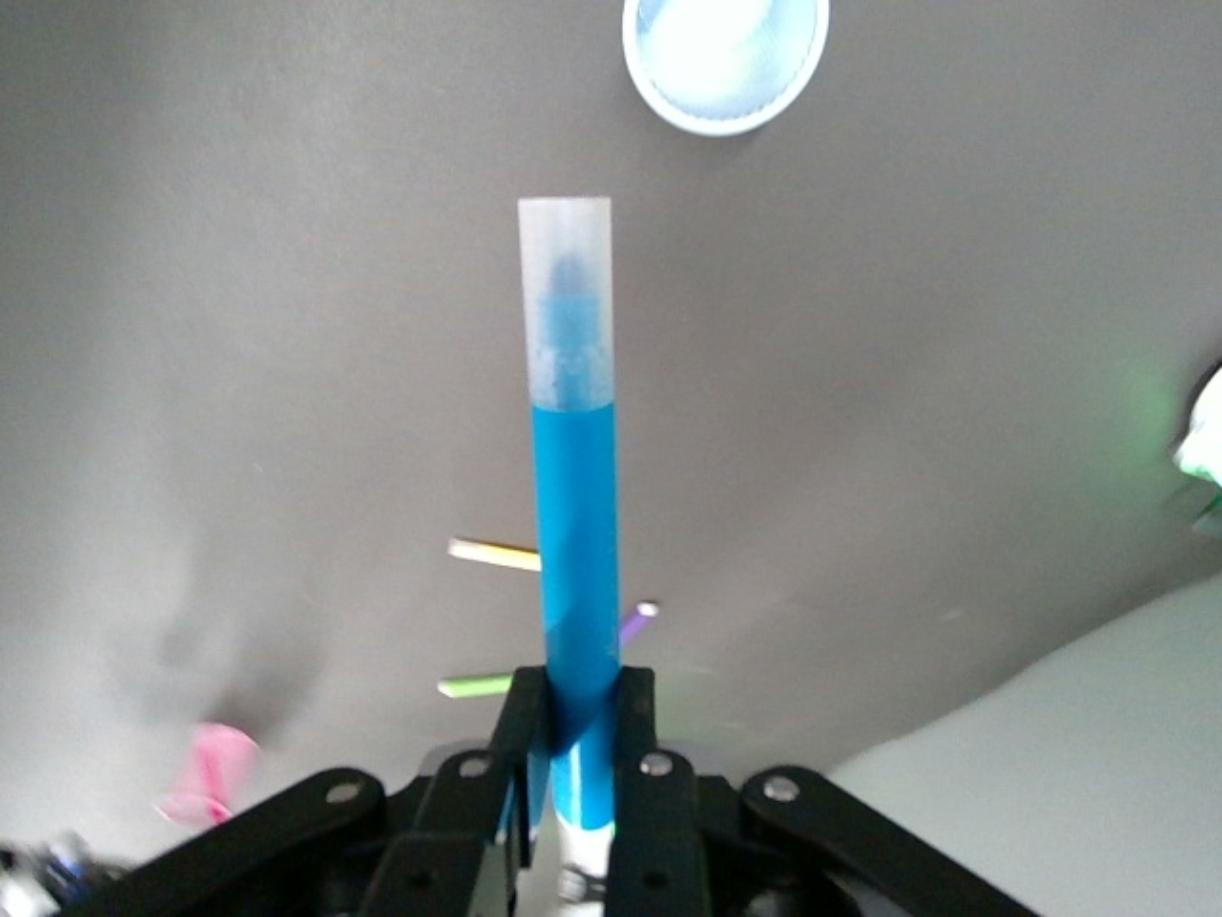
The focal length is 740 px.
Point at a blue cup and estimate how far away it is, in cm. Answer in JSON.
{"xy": [726, 58], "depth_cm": 37.4}
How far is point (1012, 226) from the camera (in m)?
0.490
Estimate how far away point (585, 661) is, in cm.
16.0
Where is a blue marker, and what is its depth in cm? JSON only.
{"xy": [579, 495], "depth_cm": 14.8}
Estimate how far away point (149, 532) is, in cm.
69.8
